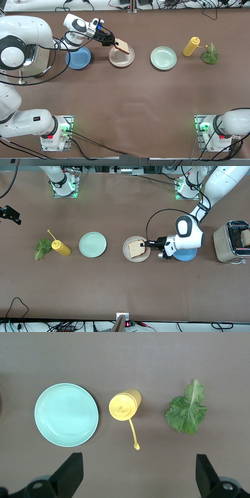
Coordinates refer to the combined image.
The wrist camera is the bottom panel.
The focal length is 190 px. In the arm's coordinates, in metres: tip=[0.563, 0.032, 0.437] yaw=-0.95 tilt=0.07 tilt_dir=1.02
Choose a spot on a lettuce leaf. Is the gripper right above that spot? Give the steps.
Lettuce leaf: pixel (186, 410)
Spot straight below the gripper: (153, 401)
Offset right in the picture ≈ 0.102 m
Offset up in the picture ≈ -0.026 m
Picture right, in the arm's axes = (cos(yaw), sin(yaw)) = (cos(-0.95), sin(-0.95)) = (0.582, -0.813)
Picture up, in the arm's axes = (-sin(yaw), cos(yaw)) = (0.813, 0.582)
Move = offset right * picture right + offset up * picture up = 0.102 * (0.582, -0.813) + (-0.026) * (0.813, 0.582) = (0.038, -0.098) m
Goal = tip + move = (0.563, 0.032) + (0.038, -0.098) = (0.601, -0.066) m
Length of the move = sqrt(0.038^2 + (-0.098)^2) = 0.105 m
Lined up (within 0.02 m)? 0.105 >= 0.02, so no
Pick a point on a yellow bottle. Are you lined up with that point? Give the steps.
Yellow bottle: pixel (125, 405)
Spot straight below the gripper: (153, 401)
Offset right in the picture ≈ -0.059 m
Offset up in the picture ≈ 0.010 m, ignoring height (the point only appears below the landing spot because of the viewpoint)
Picture right, in the arm's axes = (cos(yaw), sin(yaw)) = (cos(-0.95), sin(-0.95)) = (0.582, -0.813)
Picture up, in the arm's axes = (-sin(yaw), cos(yaw)) = (0.813, 0.582)
Move = offset right * picture right + offset up * picture up = -0.059 * (0.582, -0.813) + 0.010 * (0.813, 0.582) = (-0.026, 0.054) m
Goal = tip + move = (0.563, 0.032) + (-0.026, 0.054) = (0.537, 0.086) m
Length of the move = sqrt((-0.026)^2 + 0.054^2) = 0.060 m
Lined up (within 0.02 m)? 0.060 >= 0.02, so no
